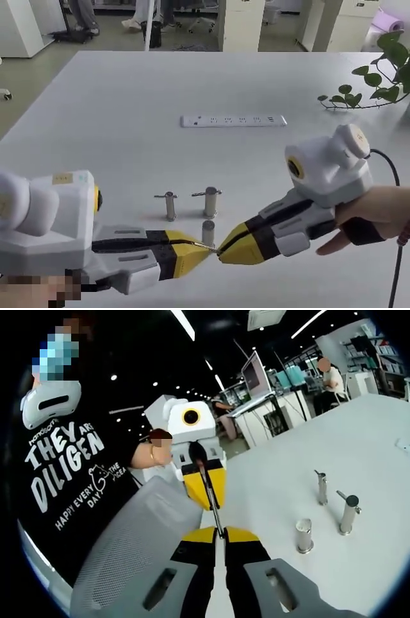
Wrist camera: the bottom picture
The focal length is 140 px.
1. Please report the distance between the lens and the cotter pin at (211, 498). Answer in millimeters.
132 mm
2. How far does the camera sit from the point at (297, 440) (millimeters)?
418 mm
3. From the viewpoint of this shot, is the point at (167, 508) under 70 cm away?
yes
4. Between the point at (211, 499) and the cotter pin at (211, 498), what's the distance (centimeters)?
0.1 cm
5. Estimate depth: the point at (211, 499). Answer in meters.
0.132 m
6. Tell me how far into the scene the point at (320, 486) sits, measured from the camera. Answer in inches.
6.6 in
